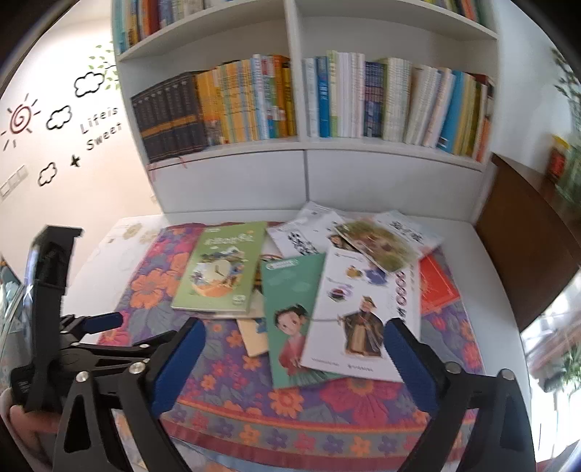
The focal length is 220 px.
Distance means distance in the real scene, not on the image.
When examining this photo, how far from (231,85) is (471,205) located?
71.5 centimetres

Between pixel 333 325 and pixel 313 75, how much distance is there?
50.3 cm

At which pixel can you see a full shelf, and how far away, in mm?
(301, 145), 473 mm

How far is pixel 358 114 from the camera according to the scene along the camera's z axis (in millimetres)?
432

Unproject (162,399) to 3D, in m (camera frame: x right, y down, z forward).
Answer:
(-0.048, 0.054, 0.059)

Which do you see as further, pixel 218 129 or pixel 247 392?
pixel 218 129

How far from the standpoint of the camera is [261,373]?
0.980 feet

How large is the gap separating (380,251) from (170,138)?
60.8 cm

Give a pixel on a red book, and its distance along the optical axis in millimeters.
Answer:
(435,283), 370 millimeters

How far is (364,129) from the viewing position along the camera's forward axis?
1.550 ft

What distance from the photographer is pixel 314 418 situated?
9.59 inches

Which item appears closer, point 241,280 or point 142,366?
point 142,366

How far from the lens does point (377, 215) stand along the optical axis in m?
0.526

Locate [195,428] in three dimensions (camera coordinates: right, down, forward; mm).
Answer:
(-140, 254, 231)

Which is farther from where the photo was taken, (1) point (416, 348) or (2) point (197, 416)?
(2) point (197, 416)

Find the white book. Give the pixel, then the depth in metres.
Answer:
(359, 309), 0.337 metres

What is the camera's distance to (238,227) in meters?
0.507

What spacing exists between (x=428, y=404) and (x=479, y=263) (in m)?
0.535

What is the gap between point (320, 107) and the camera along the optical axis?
0.431m

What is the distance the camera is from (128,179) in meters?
1.416
